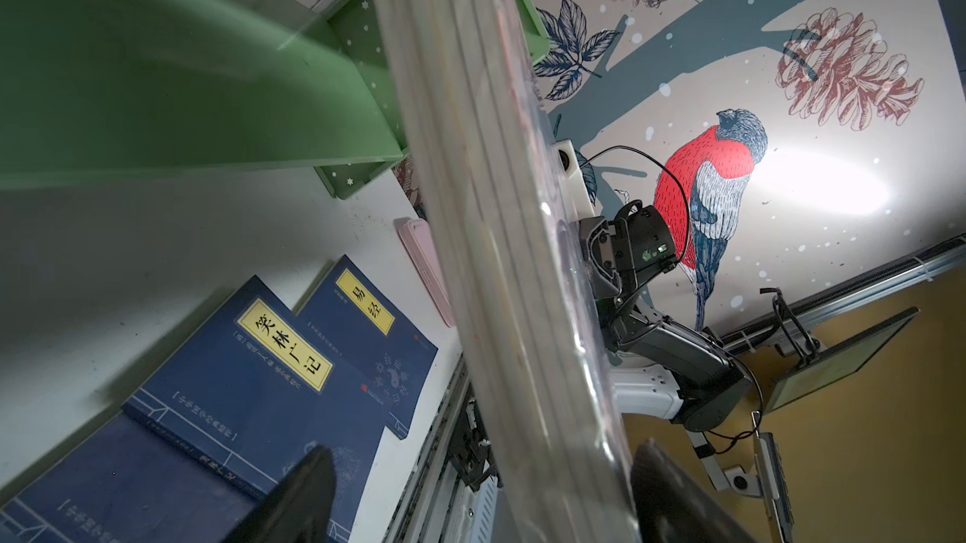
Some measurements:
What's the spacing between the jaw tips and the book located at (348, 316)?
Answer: 0.365 m
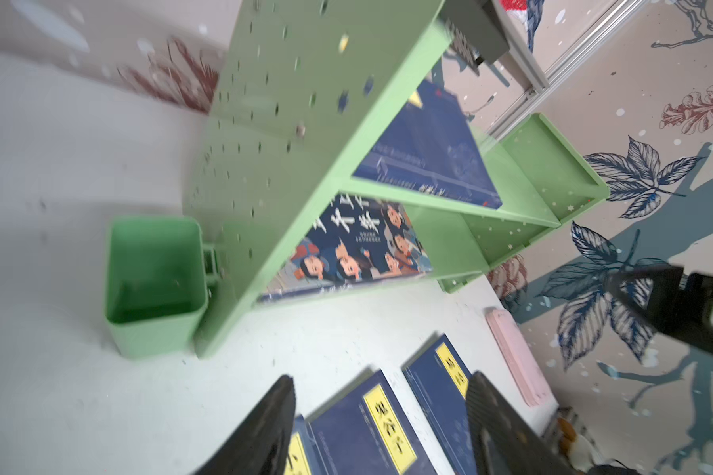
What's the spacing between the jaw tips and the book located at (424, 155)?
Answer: 0.144 m
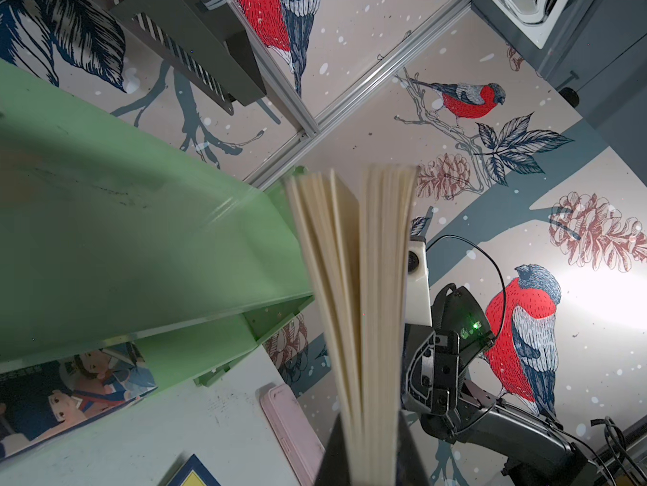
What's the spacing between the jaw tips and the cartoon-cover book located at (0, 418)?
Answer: 0.257 m
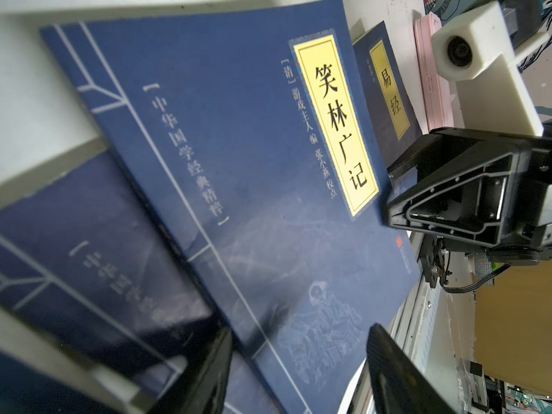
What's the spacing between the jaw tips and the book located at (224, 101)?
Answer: 0.092 m
